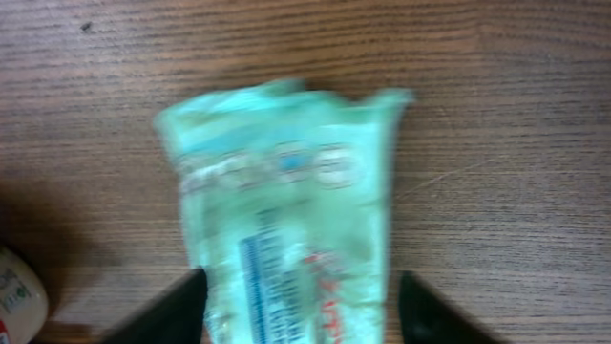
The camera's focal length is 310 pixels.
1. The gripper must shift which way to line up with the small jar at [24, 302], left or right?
Left.
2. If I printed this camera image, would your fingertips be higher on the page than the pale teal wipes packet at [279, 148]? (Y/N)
N.
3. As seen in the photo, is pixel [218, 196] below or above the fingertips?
Above.
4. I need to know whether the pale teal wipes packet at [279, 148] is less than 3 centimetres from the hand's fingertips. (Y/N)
N.
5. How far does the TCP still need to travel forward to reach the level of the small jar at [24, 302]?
0.034 metres.
